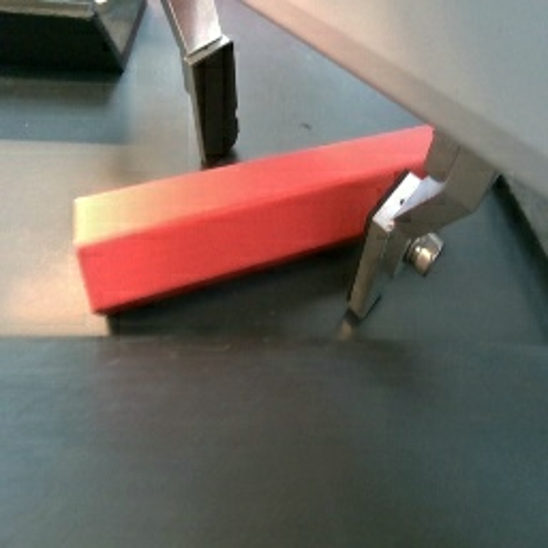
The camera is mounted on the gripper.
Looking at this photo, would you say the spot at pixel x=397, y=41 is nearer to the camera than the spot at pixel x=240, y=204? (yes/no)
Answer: yes
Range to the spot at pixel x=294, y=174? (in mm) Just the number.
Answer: 125
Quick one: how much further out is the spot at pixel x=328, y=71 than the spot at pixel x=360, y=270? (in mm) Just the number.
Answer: 100
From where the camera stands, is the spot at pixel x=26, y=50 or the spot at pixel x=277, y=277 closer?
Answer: spot at pixel x=277, y=277
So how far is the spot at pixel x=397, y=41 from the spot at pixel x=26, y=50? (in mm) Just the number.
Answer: 206
